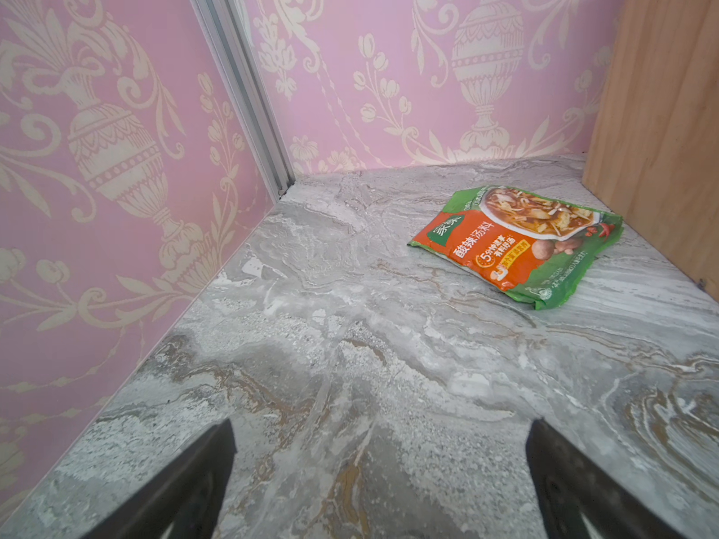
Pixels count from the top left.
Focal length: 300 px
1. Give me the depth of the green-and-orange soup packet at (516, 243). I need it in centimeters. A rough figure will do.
Looking through the camera, the green-and-orange soup packet at (516, 243) is about 24 centimeters away.
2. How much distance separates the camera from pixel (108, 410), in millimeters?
Pixel (108, 410) appears at a camera distance of 229 millimeters.
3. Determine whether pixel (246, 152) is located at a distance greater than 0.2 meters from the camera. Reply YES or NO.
YES
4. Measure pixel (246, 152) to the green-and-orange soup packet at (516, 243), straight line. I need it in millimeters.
Measured in 3D, the distance from pixel (246, 152) to the green-and-orange soup packet at (516, 243) is 400 millimeters.
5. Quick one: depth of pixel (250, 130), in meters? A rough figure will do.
The distance between the lens and pixel (250, 130) is 0.46 meters.
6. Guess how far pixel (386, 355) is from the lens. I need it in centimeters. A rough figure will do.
In camera coordinates, pixel (386, 355) has a depth of 21 centimeters.
